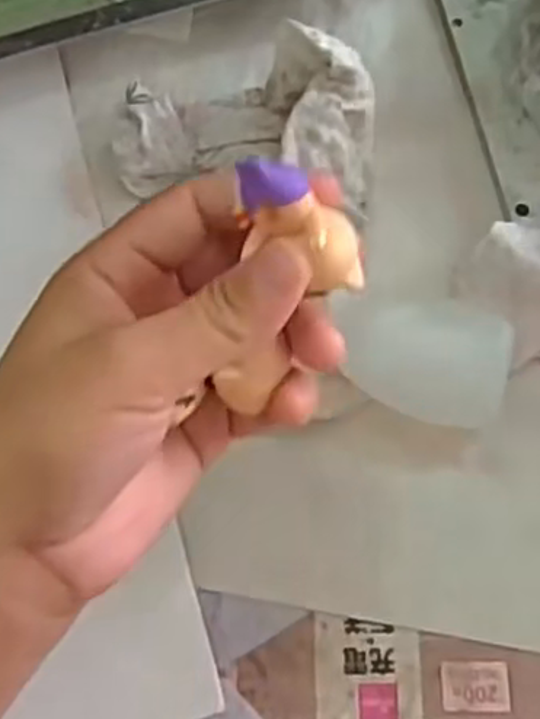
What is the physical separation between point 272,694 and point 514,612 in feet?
0.304

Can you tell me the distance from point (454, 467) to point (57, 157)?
0.704 feet

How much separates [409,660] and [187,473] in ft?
0.398

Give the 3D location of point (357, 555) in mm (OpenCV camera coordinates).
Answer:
(33, 72, 365)

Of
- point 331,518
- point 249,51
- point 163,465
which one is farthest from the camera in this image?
point 249,51

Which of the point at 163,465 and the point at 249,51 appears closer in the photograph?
the point at 163,465

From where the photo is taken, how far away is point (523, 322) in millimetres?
379

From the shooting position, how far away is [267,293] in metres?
0.250

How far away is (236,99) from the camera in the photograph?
16.35 inches

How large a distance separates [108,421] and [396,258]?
19.1 cm

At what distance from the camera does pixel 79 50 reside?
42.4 centimetres

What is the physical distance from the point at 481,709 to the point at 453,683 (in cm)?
1.2

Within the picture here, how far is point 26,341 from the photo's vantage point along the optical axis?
25.9cm

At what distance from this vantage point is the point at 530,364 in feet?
1.235

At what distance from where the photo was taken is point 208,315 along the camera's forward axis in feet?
0.817

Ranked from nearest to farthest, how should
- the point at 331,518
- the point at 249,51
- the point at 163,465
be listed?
the point at 163,465 → the point at 331,518 → the point at 249,51

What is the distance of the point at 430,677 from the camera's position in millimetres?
353

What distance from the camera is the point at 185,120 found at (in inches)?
16.12

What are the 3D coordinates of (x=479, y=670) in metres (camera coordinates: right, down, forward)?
(0.075, 0.109, 0.353)

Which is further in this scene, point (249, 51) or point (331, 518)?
point (249, 51)

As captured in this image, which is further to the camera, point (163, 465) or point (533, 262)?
point (533, 262)

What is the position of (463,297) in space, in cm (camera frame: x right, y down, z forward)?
(8.0, -2.6, 38.8)

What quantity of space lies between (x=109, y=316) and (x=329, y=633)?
6.36 inches
